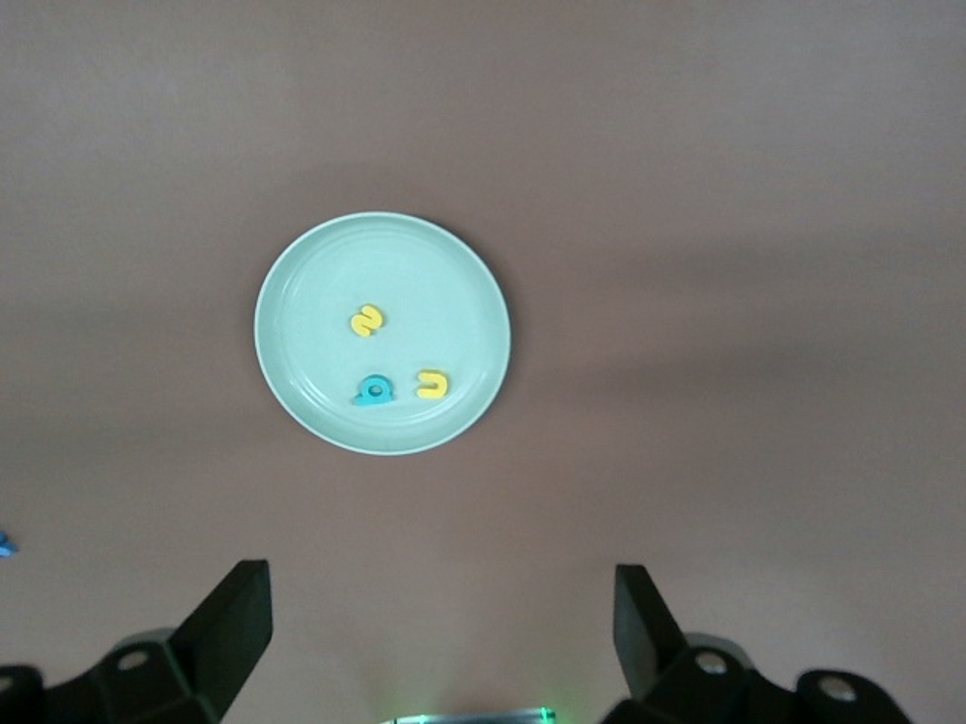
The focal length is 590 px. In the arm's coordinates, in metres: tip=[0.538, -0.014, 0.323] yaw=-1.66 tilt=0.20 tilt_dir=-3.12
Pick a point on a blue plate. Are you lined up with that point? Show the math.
Blue plate: pixel (384, 320)
Going straight down, the gripper lands at: (459, 312)
Gap right in the picture ~ -0.062 m
Gap up in the picture ~ -0.006 m
Picture right, in the arm's axes = (cos(yaw), sin(yaw)) = (cos(-1.66), sin(-1.66)) = (-0.089, -0.996)
Picture up, in the arm's axes = (-sin(yaw), cos(yaw)) = (0.996, -0.089)
Move = gap right * picture right + gap up * picture up = -0.062 * (-0.089, -0.996) + (-0.006) * (0.996, -0.089) = (0.000, 0.062) m
Goal = tip + move = (0.538, -0.014) + (0.000, 0.062) = (0.538, 0.048) m
Distance to move = sqrt(0.000**2 + 0.062**2) = 0.062 m
Lined up (within 0.02 m)? 0.062 >= 0.02, so no
